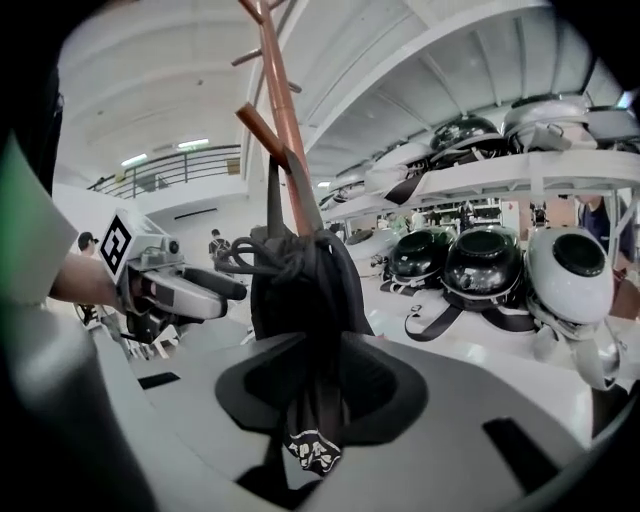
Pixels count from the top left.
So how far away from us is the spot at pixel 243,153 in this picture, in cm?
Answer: 233.3 cm.
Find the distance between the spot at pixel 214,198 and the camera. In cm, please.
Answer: 325.8 cm.
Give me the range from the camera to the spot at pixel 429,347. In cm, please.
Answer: 35.4 cm.
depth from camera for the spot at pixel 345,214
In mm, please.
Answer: 725 mm.
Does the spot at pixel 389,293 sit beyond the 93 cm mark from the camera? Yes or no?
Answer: No.
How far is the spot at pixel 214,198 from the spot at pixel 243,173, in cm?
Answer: 101.5 cm.
